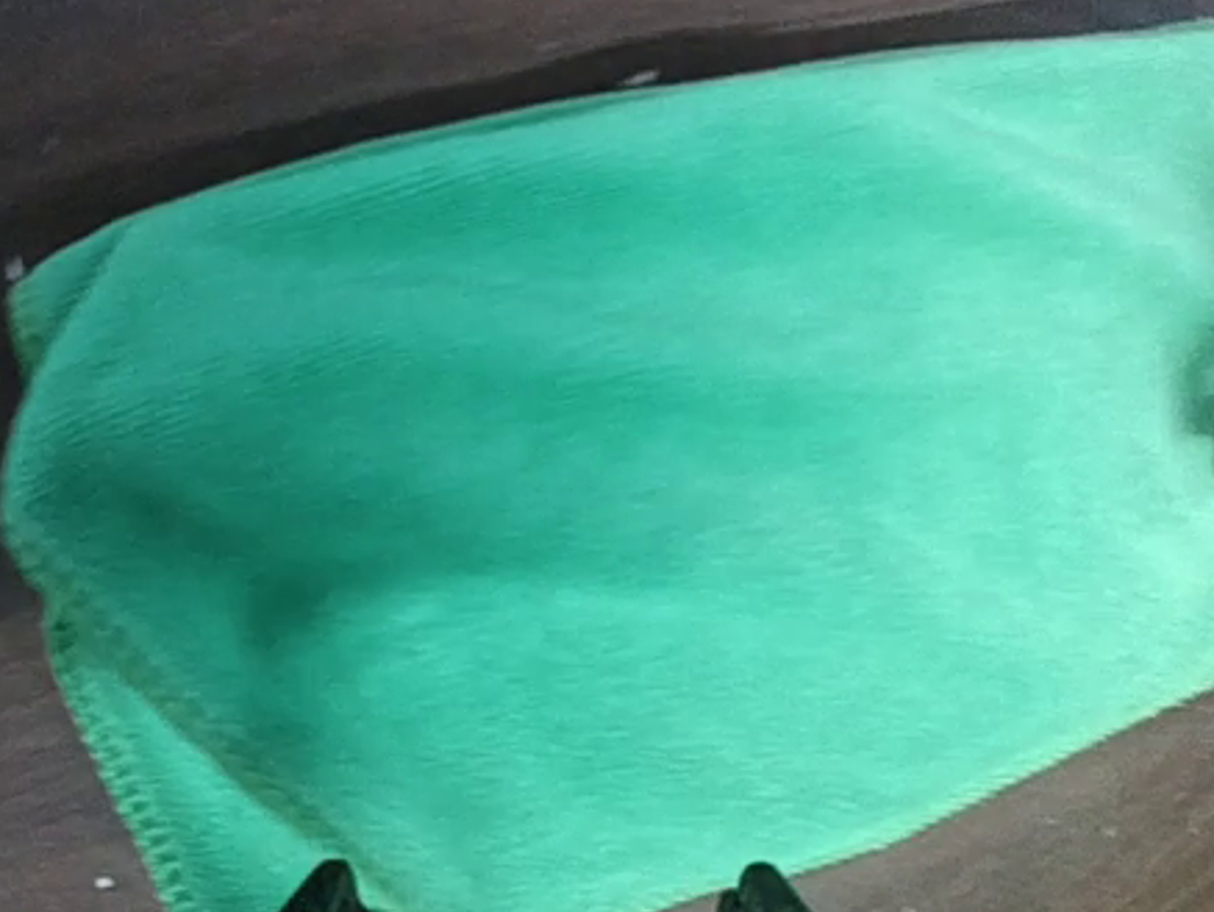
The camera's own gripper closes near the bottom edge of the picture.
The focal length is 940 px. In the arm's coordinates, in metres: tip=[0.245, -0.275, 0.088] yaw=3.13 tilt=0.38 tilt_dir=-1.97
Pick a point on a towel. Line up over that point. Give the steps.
Towel: pixel (679, 482)
Spot straight below the gripper: (488, 707)
Gap right in the image ≈ 0.033 m
Gap up in the image ≈ 0.038 m
Image right, in the arm's axes = (cos(yaw), sin(yaw)) = (cos(3.13), sin(3.13)) = (-1.000, 0.012)
Image up, in the arm's axes = (-sin(yaw), cos(yaw)) = (-0.012, -1.000)
Move = gap right × image right + gap up × image up = 0.033 × (-1.000, 0.012) + 0.038 × (-0.012, -1.000) = (-0.033, -0.038) m
Target = tip + move = (0.245, -0.275) + (-0.033, -0.038) = (0.212, -0.313) m
Length of the move = √((-0.033)² + (-0.038)²) = 0.050 m
Lined up to begin with (within 0.02 m)? 0.050 ≥ 0.02, so no
